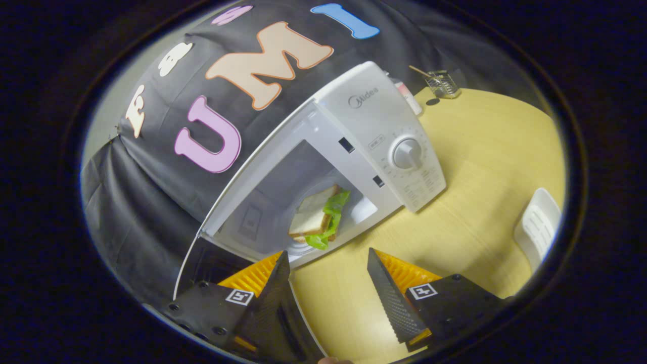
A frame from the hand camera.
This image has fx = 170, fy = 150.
### In this image, which is closer: the surface at column 218, row 108 or the surface at column 255, row 180?
It looks like the surface at column 255, row 180 is nearer.

### In this image, which is closer: the surface at column 242, row 102 or the surface at column 379, row 221?
It looks like the surface at column 379, row 221 is nearer.

### In this image, which is closer: the surface at column 252, row 165 or the surface at column 236, row 146?
It looks like the surface at column 252, row 165 is nearer.

### Could you estimate how far the surface at column 225, row 173 is from the camera?
Depth: 536 mm.

### Measure the straight-line distance from the surface at column 242, row 102 to the surface at column 236, row 146.
Straight line: 175 mm.

